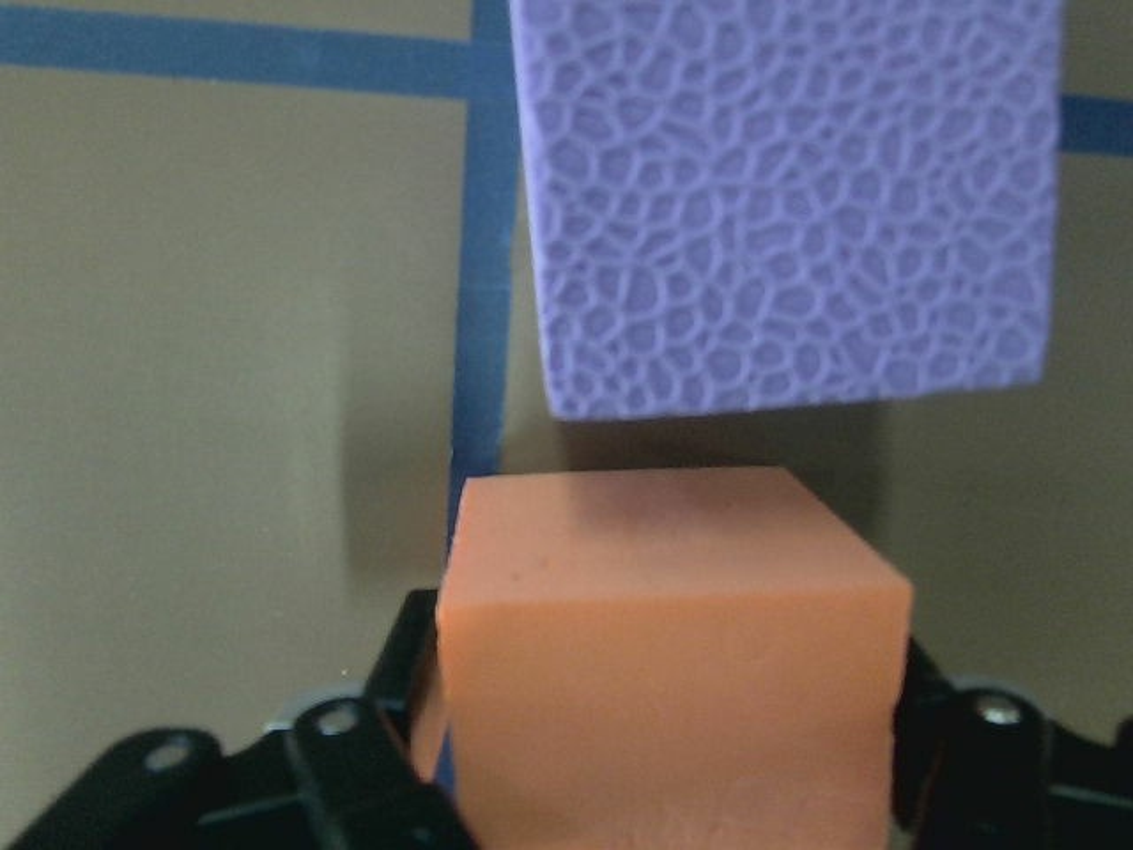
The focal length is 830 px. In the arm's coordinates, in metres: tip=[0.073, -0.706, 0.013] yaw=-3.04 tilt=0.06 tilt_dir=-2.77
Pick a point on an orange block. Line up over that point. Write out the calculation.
Orange block: at (671, 640)
Going straight down, the gripper lands at: (640, 623)
Offset right in the image ≈ 0.000 m
Offset up in the image ≈ 0.018 m, after correcting for the viewing angle (in raw pixels, the point is below the landing spot)
Image right, in the arm's axes = (cos(yaw), sin(yaw)) = (cos(-3.04), sin(-3.04)) = (-0.995, -0.101)
Image up, in the arm's axes = (-sin(yaw), cos(yaw)) = (0.101, -0.995)
Move = offset right × image right + offset up × image up = 0.000 × (-0.995, -0.101) + 0.018 × (0.101, -0.995) = (0.002, -0.018) m
New position = tip + move = (0.073, -0.706) + (0.002, -0.018) = (0.075, -0.724) m
Distance to move = √(0.002² + (-0.018)²) = 0.018 m
Lined up already (within 0.02 m)? 0.018 < 0.02, so yes
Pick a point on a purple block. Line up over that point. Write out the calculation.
Purple block: at (790, 195)
Going straight down, the gripper lands at: (640, 623)
Offset right in the image ≈ 0.011 m
Offset up in the image ≈ 0.075 m
Image right, in the arm's axes = (cos(yaw), sin(yaw)) = (cos(-3.04), sin(-3.04)) = (-0.995, -0.101)
Image up, in the arm's axes = (-sin(yaw), cos(yaw)) = (0.101, -0.995)
Move = offset right × image right + offset up × image up = 0.011 × (-0.995, -0.101) + 0.075 × (0.101, -0.995) = (-0.003, -0.076) m
New position = tip + move = (0.073, -0.706) + (-0.003, -0.076) = (0.070, -0.782) m
Distance to move = √((-0.003)² + (-0.076)²) = 0.076 m
Lined up already (within 0.02 m)? 0.076 ≥ 0.02, so no
